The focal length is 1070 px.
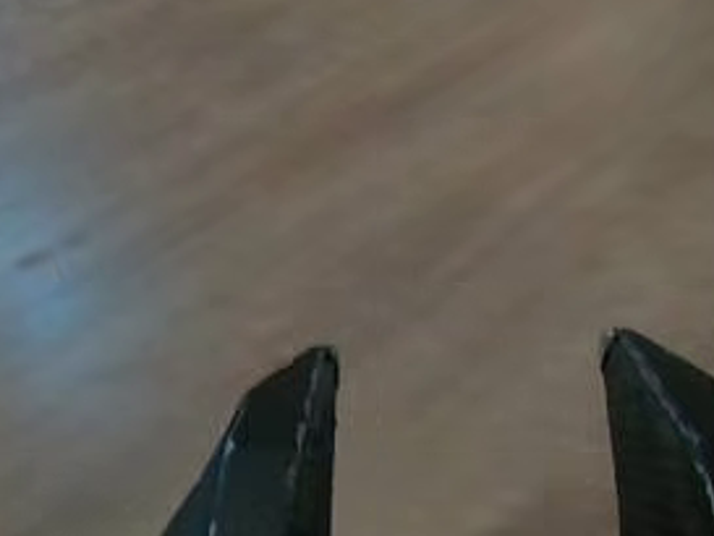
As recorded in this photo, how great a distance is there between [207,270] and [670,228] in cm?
13.0

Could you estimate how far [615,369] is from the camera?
0.105 m

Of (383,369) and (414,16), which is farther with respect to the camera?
(414,16)

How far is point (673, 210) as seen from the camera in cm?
28.3

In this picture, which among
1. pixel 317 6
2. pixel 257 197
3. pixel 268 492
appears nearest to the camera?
pixel 268 492

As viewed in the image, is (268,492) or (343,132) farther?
(343,132)

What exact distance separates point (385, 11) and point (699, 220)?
189 mm

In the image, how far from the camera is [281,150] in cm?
35.6

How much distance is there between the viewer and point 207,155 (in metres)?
0.364

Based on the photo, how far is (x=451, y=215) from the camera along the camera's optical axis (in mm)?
305

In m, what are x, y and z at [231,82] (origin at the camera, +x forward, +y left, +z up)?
(0.405, 0.047, 0.071)

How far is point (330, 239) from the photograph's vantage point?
309 mm

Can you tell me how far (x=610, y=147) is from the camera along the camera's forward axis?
0.312 m

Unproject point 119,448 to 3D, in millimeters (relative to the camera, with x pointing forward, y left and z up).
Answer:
(261, 57, -44)

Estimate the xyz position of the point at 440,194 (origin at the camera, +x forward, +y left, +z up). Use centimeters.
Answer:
(31.5, -2.5, 2.2)

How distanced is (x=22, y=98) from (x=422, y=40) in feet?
0.548

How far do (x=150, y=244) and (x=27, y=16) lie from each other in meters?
0.235

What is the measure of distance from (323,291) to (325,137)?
0.271 ft

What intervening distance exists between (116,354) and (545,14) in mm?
204

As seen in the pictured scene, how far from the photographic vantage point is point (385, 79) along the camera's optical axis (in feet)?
1.244

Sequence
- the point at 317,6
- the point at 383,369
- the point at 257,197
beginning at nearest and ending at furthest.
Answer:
the point at 383,369 → the point at 257,197 → the point at 317,6

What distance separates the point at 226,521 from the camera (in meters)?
0.079

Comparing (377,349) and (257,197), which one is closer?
(377,349)
